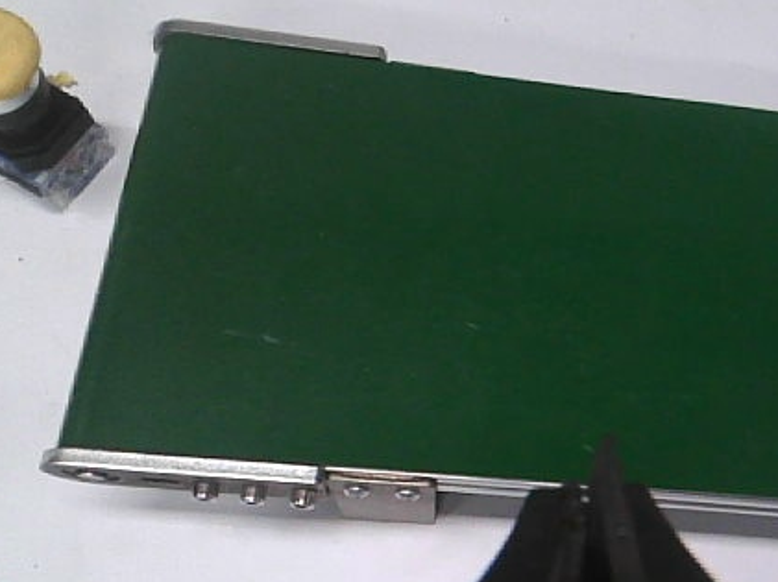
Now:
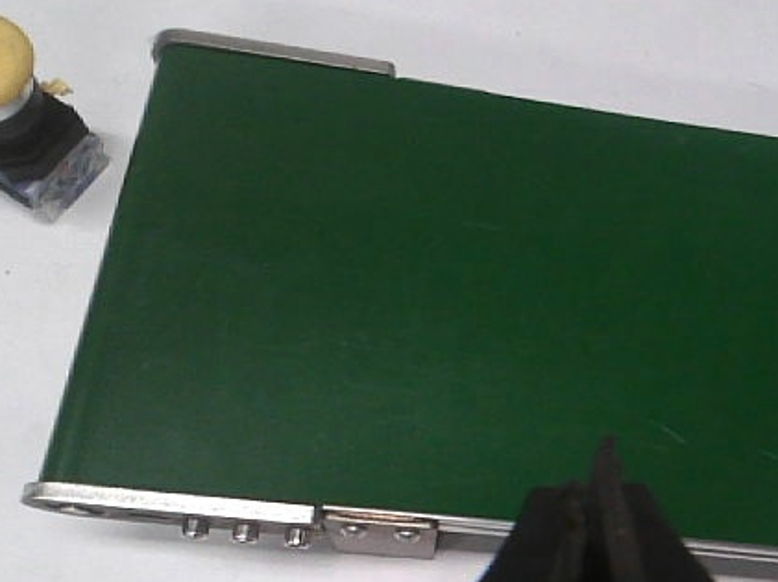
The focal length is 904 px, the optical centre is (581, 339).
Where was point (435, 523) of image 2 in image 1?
[433, 482]
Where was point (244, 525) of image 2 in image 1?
[252, 487]
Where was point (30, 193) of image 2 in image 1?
[40, 182]
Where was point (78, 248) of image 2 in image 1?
[87, 234]
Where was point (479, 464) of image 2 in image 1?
[475, 425]
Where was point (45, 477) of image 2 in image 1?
[62, 444]
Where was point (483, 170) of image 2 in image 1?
[473, 147]
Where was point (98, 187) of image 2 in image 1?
[105, 176]
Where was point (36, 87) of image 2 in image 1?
[42, 79]
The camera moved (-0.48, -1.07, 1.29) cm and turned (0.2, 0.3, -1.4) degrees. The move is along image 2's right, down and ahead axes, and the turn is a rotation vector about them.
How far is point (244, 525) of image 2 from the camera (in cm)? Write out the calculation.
Match in image 1: (252, 487)
Lens distortion: small
With the camera's turn undone = (252, 487) rotated by (-0.2, -0.3, 1.4) degrees = (243, 482)
Parallax in y = 482 - 525 = -43 px
Pixels from centre = 482 - 339 = 143 px
Depth = (focal length * move down - pixels from centre * move ahead) / parallax = (904 * (-1.07) - 143 * 1.29) / (-43) = (-967.28 - 184.47) / (-43) = -1151.75 / (-43) = 26.8 cm
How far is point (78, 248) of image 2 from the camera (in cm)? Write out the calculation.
Match in image 1: (87, 234)
Lens distortion: small
With the camera's turn undone = (87, 234) rotated by (-0.2, -0.3, 1.4) degrees = (84, 225)
Parallax in y = 225 - 248 = -23 px
Pixels from centre = 225 - 339 = -114 px
Depth = (focal length * move down - pixels from centre * move ahead) / parallax = (904 * (-1.07) - (-114) * 1.29) / (-23) = (-967.28 - (-147.06)) / (-23) = -820.22 / (-23) = 35.7 cm
